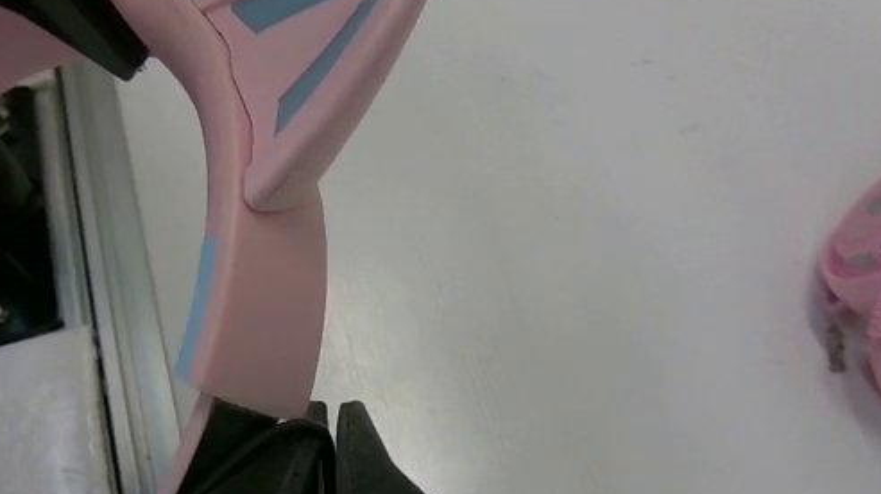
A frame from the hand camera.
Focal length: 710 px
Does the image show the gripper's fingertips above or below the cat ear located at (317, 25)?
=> Below.
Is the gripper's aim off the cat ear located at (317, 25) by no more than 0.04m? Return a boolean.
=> False
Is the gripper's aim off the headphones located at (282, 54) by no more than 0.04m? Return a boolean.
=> False
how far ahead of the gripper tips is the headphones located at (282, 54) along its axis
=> Approximately 27mm.
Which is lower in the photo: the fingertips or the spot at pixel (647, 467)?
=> The spot at pixel (647, 467).
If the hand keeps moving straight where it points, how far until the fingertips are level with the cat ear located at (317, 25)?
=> Approximately 29mm.
